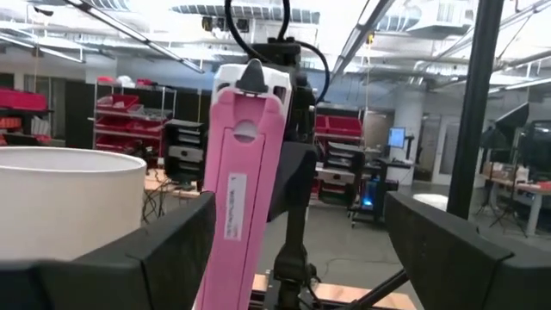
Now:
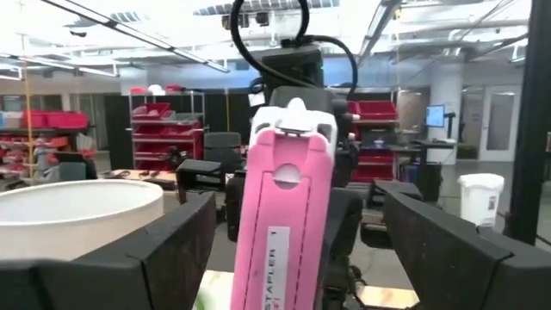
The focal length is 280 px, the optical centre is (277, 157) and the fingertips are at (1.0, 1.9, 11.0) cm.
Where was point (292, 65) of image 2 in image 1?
[274, 53]
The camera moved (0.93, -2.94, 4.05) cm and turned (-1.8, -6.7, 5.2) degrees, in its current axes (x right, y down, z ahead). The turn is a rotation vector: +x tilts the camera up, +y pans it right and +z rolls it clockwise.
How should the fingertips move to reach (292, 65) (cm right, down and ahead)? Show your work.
Same point in image 1: (274, 53)
Lens distortion: small, but the point shifts too little to triangulate reliably
Depth by eye ≈ 24.1 cm
Right of the camera = (x - centre x) · depth / focal length = (292 - 277) · 24.1 / 280 = 1.3 cm
Down from the camera = (y - centre y) · depth / focal length = (65 - 157) · 24.1 / 280 = -7.9 cm
From the fingertips = (right, down, depth) - fingertips = (1.3, -7.9, 24.1) - (1.0, 1.9, 11.0) = (0.3, -9.8, 13.1) cm
Between the fingers? no
